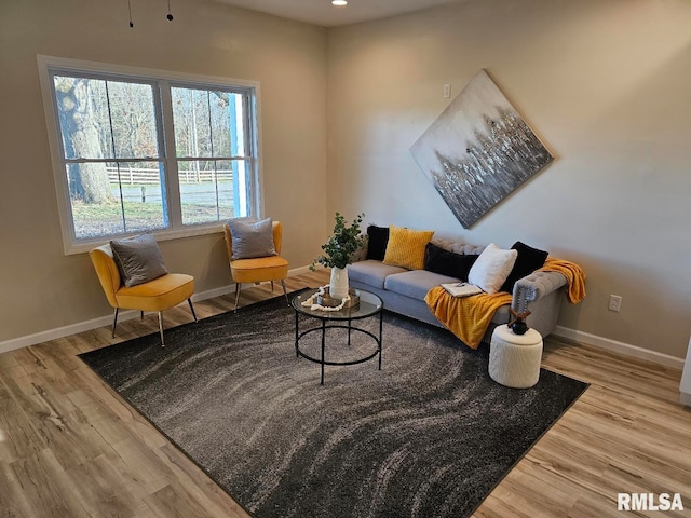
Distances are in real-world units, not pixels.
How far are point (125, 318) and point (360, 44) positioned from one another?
3643 mm

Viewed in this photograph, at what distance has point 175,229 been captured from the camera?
13.9 ft

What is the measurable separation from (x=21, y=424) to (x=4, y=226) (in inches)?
60.2

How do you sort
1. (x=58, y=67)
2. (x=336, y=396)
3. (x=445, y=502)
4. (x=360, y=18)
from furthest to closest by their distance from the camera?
(x=360, y=18) > (x=58, y=67) > (x=336, y=396) > (x=445, y=502)

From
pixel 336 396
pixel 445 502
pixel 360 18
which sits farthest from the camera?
pixel 360 18

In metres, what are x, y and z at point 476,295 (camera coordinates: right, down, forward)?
(1.00, 0.28, 3.39)

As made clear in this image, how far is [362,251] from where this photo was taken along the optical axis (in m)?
4.55

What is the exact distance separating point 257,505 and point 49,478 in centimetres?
104

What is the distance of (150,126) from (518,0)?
3287 millimetres

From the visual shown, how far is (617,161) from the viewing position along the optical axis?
129 inches

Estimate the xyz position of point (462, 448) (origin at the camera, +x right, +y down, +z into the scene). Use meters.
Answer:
(0.62, 1.00, 2.35)

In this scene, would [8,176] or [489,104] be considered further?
[489,104]

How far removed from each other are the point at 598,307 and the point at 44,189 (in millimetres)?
4392

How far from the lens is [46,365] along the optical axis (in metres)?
3.19

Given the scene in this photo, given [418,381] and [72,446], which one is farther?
[418,381]

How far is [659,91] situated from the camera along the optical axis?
3055 mm

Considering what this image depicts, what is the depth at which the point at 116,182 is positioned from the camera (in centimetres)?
385

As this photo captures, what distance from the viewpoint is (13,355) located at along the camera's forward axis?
3.33m

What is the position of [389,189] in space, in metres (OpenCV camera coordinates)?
(0.47, -0.76, 4.84)

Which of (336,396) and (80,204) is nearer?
(336,396)

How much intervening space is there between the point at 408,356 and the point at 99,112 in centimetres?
318

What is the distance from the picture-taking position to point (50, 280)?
3.52 meters

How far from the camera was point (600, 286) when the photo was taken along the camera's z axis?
3.50 meters
